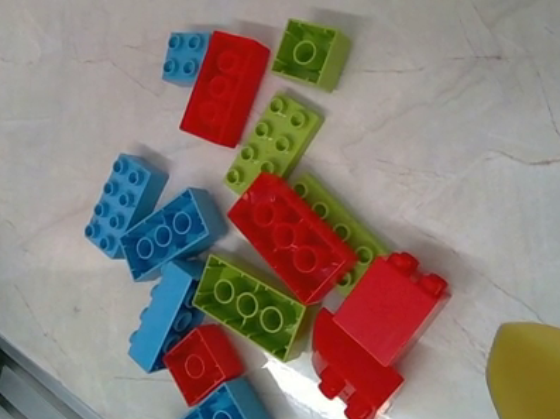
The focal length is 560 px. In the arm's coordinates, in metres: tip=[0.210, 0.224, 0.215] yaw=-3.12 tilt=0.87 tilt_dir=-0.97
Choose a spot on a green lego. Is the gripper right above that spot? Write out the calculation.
Green lego: pixel (232, 295)
Where the gripper would land: (435, 303)
Gap right in the image: about -0.107 m
Gap up in the image: about 0.003 m
Image right, in the arm's axes = (cos(yaw), sin(yaw)) = (cos(-3.12), sin(-3.12)) = (-1.000, -0.022)
Image up, in the arm's axes = (-sin(yaw), cos(yaw)) = (0.022, -1.000)
Move = gap right * image right + gap up * image up = -0.107 * (-1.000, -0.022) + 0.003 * (0.022, -1.000) = (0.107, -0.001) m
Goal = tip + move = (0.210, 0.224) + (0.107, -0.001) = (0.317, 0.223) m
Length of the move = sqrt(0.107^2 + (-0.001)^2) = 0.107 m
Lined up (within 0.02 m)? 0.107 >= 0.02, so no
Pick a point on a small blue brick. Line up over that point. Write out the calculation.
Small blue brick: pixel (131, 192)
Where the gripper would land: (435, 303)
Gap right in the image: about -0.182 m
Gap up in the image: about 0.067 m
Image right, in the arm's axes = (cos(yaw), sin(yaw)) = (cos(-3.12), sin(-3.12)) = (-1.000, -0.022)
Image up, in the arm's axes = (-sin(yaw), cos(yaw)) = (0.022, -1.000)
Move = gap right * image right + gap up * image up = -0.182 * (-1.000, -0.022) + 0.067 * (0.022, -1.000) = (0.183, -0.063) m
Goal = tip + move = (0.210, 0.224) + (0.183, -0.063) = (0.393, 0.161) m
Length of the move = sqrt(0.183^2 + (-0.063)^2) = 0.194 m
Lined up before moving (within 0.02 m)? 0.194 >= 0.02, so no
